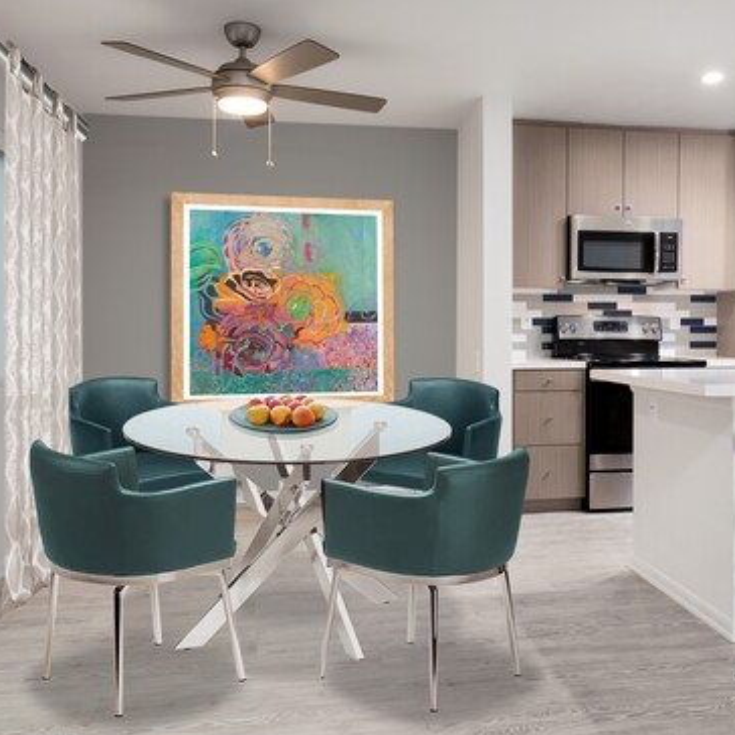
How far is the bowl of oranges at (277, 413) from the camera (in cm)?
317.8
